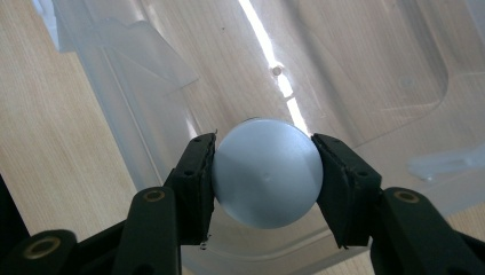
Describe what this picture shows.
A black gripper holds a pale, rounded object above a clear plastic container on a light wood-grain surface.
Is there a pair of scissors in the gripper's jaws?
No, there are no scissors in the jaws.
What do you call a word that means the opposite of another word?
A word that means the opposite of another is called an antonym.
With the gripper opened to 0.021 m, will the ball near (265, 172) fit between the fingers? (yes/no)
No
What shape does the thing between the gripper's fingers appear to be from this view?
Round, like a circle.
